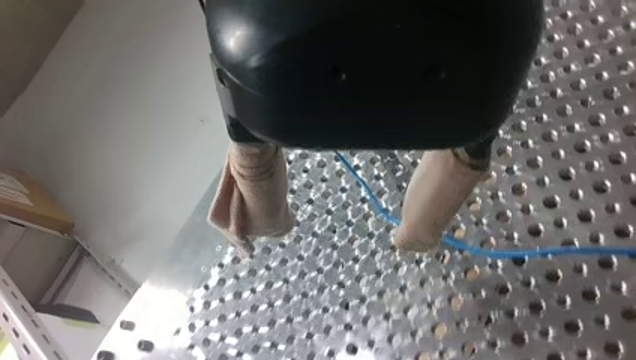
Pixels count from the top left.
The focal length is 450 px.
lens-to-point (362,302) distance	301 mm
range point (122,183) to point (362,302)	1376 mm
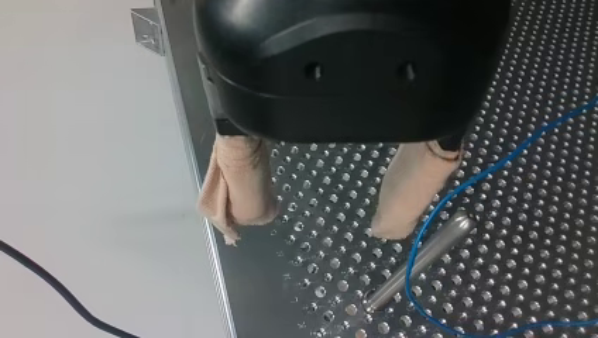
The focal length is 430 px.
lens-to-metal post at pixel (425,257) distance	252 mm
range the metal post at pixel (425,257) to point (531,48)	459 mm
